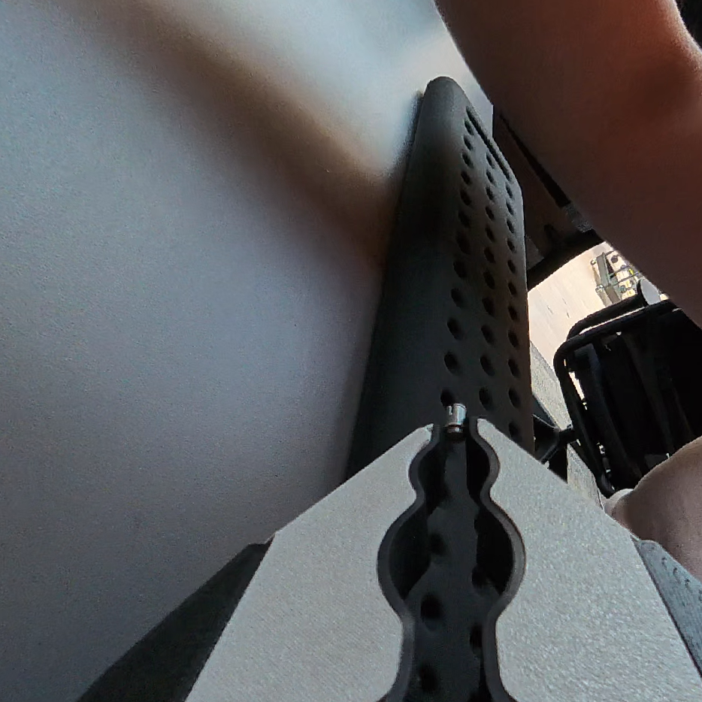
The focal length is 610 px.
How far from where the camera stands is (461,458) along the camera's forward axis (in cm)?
20.4

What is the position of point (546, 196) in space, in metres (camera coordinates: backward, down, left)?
(-0.962, -0.226, -0.308)

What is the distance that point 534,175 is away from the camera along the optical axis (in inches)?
35.64

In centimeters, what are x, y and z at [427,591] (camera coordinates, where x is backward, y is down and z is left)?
(-16.3, 7.0, -2.2)

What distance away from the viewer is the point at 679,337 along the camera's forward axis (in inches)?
56.57

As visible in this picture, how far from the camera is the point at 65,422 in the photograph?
13.6 centimetres

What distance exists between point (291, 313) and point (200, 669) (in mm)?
149

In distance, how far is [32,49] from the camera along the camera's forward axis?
18.2 cm

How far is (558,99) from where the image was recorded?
12.91 inches

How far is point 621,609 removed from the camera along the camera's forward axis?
0.235ft

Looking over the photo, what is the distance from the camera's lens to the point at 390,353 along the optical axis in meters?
0.230

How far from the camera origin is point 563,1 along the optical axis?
0.301m

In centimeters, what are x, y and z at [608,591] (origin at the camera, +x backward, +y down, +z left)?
(-7.5, 3.4, -3.6)
